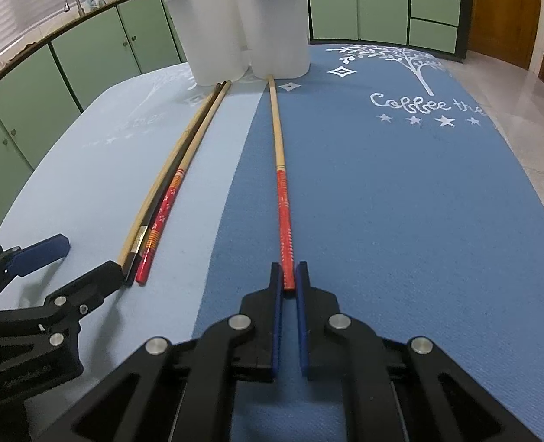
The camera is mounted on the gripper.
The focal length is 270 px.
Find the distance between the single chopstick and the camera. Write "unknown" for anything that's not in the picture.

16.2 cm

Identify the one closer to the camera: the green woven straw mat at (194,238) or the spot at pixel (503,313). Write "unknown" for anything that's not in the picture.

unknown

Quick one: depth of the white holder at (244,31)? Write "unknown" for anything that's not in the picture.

22.8 cm

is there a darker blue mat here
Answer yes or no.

Yes

